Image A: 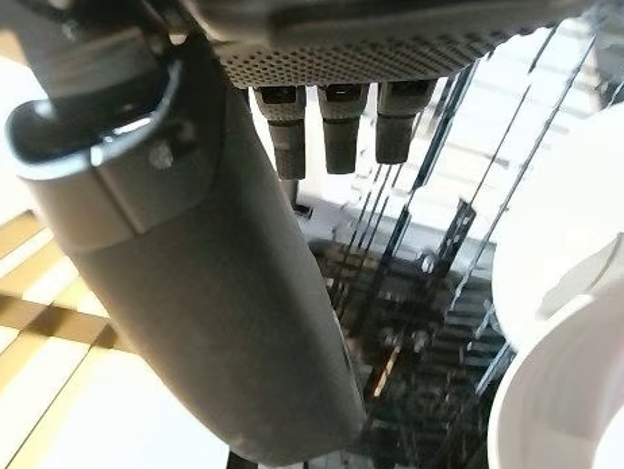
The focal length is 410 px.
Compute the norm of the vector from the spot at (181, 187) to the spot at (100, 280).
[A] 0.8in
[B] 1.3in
A
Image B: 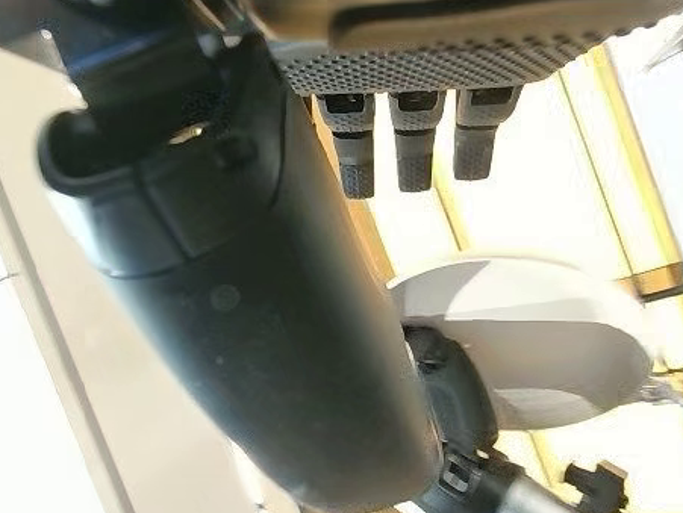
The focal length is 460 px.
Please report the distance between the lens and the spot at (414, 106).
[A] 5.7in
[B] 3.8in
A
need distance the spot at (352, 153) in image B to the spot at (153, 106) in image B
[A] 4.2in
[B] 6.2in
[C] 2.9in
A
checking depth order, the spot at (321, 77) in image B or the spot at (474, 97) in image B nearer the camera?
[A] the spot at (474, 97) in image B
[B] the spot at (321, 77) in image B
B
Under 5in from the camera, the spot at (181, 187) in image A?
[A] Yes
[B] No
A
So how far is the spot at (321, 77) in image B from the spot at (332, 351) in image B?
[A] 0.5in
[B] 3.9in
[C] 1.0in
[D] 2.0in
D
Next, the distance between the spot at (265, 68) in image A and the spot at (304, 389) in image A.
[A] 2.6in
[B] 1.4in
A
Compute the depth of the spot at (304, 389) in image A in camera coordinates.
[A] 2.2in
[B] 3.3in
B
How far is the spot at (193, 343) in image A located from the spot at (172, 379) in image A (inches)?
0.5in
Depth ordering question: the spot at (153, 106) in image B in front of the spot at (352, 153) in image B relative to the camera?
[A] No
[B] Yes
B
